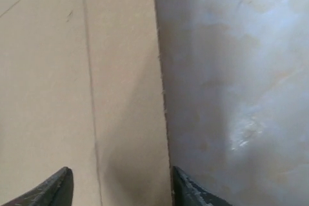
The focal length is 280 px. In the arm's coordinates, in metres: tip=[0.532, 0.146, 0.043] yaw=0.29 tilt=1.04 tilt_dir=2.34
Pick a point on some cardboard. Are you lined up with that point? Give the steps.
Cardboard: pixel (15, 106)
Spot straight below the gripper: (135, 170)
Gap right in the image ≈ -0.132 m
Gap up in the image ≈ 0.045 m
Image right, in the arm's axes = (cos(yaw), sin(yaw)) = (cos(0.29), sin(0.29)) = (0.958, 0.286)
Image up, in the arm's axes = (-sin(yaw), cos(yaw)) = (-0.286, 0.958)
Move = gap right × image right + gap up × image up = -0.132 × (0.958, 0.286) + 0.045 × (-0.286, 0.958) = (-0.139, 0.005) m
Target = tip + move = (0.532, 0.146) + (-0.139, 0.005) = (0.393, 0.151) m
Length of the move = √((-0.139)² + 0.005²) = 0.139 m
Lined up (within 0.02 m)? 0.139 ≥ 0.02, so no
